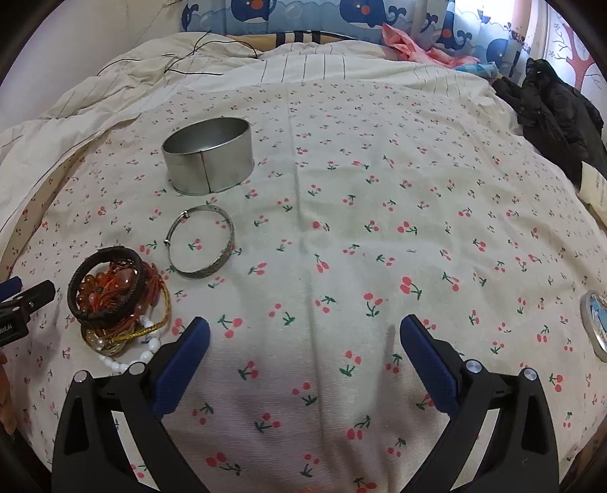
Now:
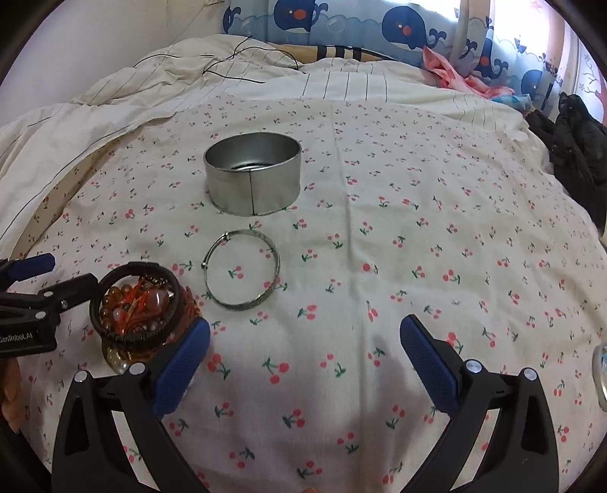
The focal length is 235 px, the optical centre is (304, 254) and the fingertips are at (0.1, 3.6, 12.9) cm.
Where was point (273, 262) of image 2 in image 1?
[228, 231]
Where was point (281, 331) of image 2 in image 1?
[235, 290]
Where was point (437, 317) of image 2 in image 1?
[390, 264]
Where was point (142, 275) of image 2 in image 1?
[112, 261]
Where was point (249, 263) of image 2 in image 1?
[206, 235]
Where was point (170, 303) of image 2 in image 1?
[136, 277]
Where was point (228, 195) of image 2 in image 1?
[187, 180]
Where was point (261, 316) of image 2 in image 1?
[219, 280]
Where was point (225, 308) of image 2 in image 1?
[186, 277]
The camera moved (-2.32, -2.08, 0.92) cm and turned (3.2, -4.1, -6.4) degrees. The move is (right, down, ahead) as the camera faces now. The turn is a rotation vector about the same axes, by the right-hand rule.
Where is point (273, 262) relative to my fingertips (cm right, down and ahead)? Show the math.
Same point in image 1: (228, 231)
Lens distortion: small
Without the rotation = (228, 231) rotated by (-3.2, 4.1, 6.4) degrees = (249, 237)
Parallax in y = 237 - 262 = -25 px
Pixels from centre = 237 - 254 = -17 px
Depth = (focal length · move down - pixels from centre · move ahead) / parallax = (235 · (-2.08) - (-17) · 0.92) / (-25) = (-488.8 - (-15.64)) / (-25) = -473.16 / (-25) = 18.9 cm
Right of the camera = (x - centre x) · depth / focal length = (273 - 304) · 18.9 / 235 = -2.5 cm
Down from the camera = (y - centre y) · depth / focal length = (262 - 254) · 18.9 / 235 = 0.6 cm
From the fingertips = (right, down, depth) - fingertips = (-2.5, 0.6, 18.9) - (0.1, 3.6, 12.9) = (-2.6, -3.0, 6.0) cm
Between the fingers? no
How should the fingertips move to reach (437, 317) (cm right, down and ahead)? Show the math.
Same point in image 1: (390, 264)
Lens distortion: too large to triangulate
Depth ≈ 13.7 cm
Right of the camera ≈ 9.1 cm
Down from the camera ≈ 4.3 cm
From the fingertips = (right, down, depth) - fingertips = (9.1, 4.3, 13.7) - (0.1, 3.6, 12.9) = (9.0, 0.7, 0.8) cm
Between the fingers? no
